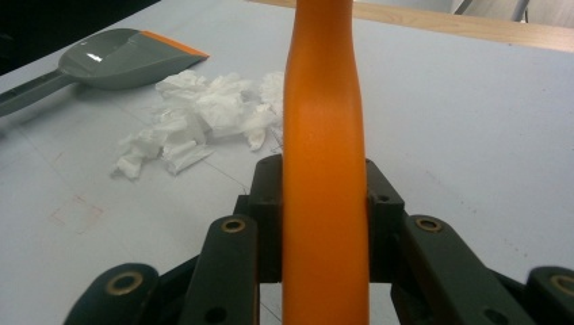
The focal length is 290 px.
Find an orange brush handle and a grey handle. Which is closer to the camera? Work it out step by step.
Orange brush handle: pixel (325, 236), depth ≈ 7.5 cm
Grey handle: pixel (30, 91), depth ≈ 34.2 cm
Comparison: 7.5 < 34.2
Closer to the camera: orange brush handle
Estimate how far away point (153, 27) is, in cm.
48.6
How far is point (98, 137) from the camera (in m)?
0.312
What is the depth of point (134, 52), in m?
0.436
